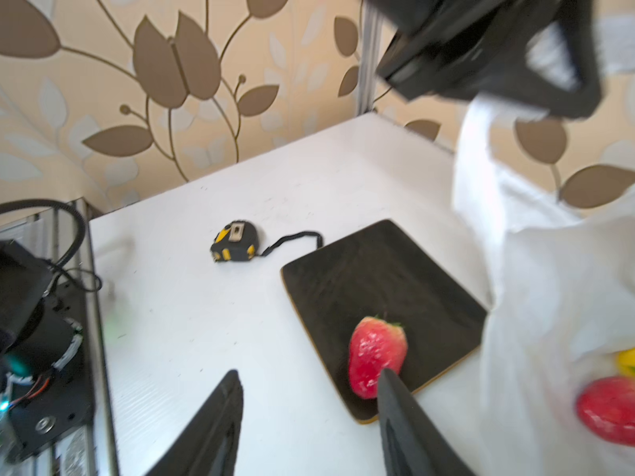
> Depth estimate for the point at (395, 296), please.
About 35.2 centimeters.
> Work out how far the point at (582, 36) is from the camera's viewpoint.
About 12.8 centimeters.
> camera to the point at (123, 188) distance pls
About 54.3 centimeters.
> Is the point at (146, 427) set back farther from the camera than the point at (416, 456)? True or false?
True.
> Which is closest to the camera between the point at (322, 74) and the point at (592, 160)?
The point at (592, 160).
